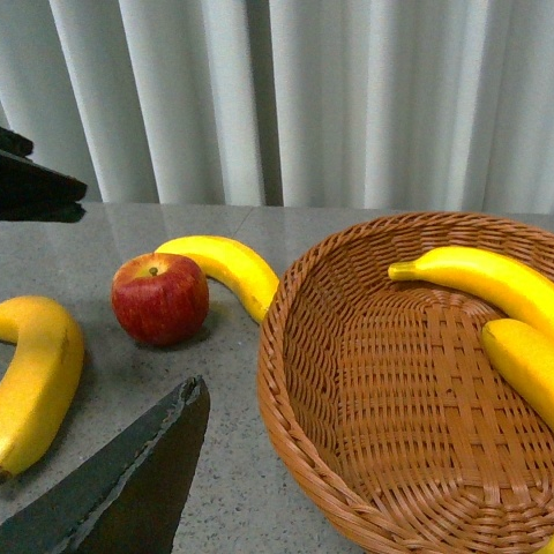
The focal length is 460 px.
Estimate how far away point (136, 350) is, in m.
0.362
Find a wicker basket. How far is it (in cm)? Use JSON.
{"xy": [395, 426], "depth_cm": 28.5}
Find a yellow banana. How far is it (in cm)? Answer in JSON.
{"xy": [508, 283], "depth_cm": 36.7}
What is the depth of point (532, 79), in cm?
57.9
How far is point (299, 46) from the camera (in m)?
0.551
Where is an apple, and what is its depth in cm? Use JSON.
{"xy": [159, 289], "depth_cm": 34.3}
